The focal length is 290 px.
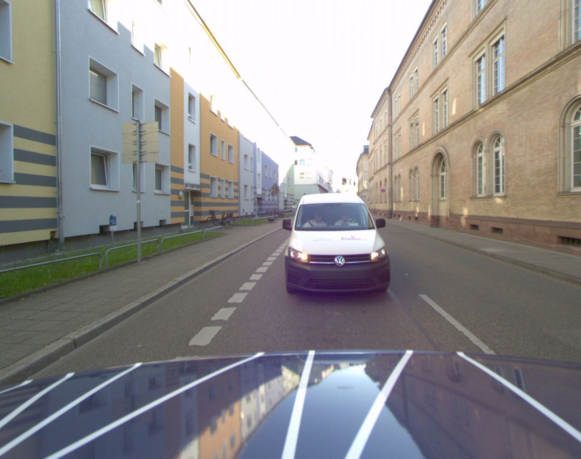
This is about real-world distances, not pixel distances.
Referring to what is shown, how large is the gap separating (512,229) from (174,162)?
583 inches

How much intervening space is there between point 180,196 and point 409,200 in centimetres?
1830

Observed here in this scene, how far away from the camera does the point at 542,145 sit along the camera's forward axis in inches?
340

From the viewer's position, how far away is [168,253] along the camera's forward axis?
933cm

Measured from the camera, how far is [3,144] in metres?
6.98

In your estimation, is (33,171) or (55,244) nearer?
(33,171)

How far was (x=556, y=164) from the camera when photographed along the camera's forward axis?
8104mm

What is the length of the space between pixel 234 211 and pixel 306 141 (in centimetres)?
4640

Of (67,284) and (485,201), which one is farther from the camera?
(485,201)

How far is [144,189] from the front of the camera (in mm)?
11988

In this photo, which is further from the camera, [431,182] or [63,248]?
[431,182]

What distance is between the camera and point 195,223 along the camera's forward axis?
17435 mm

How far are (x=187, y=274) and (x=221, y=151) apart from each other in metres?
14.8

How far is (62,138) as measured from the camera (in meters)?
8.37

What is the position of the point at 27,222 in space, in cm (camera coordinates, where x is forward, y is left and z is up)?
(758, 638, 23)

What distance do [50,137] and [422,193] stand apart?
67.0 ft

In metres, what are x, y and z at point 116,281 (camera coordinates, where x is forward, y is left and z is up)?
(6.47, 3.62, -1.05)

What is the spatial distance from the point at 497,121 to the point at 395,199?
18282mm

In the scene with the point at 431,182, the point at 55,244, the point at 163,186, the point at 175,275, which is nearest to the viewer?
the point at 175,275

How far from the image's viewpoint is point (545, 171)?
337 inches

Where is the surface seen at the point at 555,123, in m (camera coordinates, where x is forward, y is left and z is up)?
(8.04, -8.17, 3.26)

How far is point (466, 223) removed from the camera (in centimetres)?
1378

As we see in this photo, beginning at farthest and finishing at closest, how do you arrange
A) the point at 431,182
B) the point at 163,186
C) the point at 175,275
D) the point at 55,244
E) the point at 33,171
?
the point at 431,182
the point at 163,186
the point at 55,244
the point at 33,171
the point at 175,275
